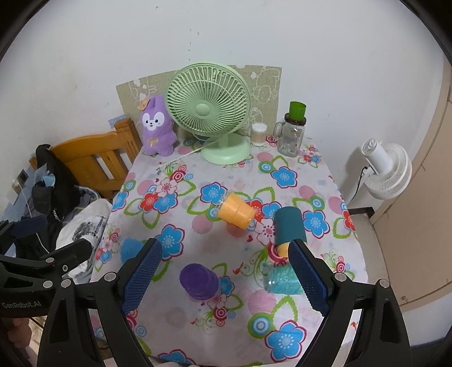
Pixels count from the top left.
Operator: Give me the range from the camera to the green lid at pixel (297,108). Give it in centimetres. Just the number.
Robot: 44.4
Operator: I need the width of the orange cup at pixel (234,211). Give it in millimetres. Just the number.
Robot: 76
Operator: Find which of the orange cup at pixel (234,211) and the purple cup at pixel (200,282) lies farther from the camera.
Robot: orange cup
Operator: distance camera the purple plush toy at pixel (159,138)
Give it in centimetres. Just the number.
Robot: 55.3
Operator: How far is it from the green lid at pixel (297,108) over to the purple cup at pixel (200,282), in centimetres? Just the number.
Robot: 51.0
